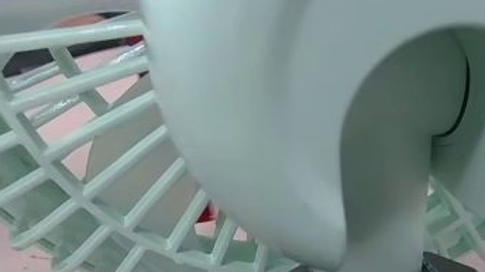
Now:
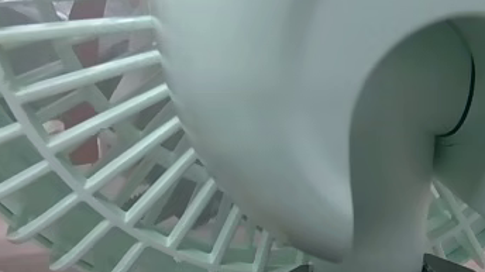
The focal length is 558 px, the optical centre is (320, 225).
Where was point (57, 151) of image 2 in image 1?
moved
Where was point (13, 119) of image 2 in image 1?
moved
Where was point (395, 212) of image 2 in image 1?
moved
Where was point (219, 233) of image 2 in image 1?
moved
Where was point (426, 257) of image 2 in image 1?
on the gripper
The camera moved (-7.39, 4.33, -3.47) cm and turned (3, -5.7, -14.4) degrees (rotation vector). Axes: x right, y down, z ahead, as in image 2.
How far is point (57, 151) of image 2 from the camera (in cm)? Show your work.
In image 1: it moved, so can't triangulate
Estimated depth ≈ 7.9 cm
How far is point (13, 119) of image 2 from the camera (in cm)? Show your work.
In image 1: it moved, so can't triangulate
Estimated depth ≈ 8.0 cm
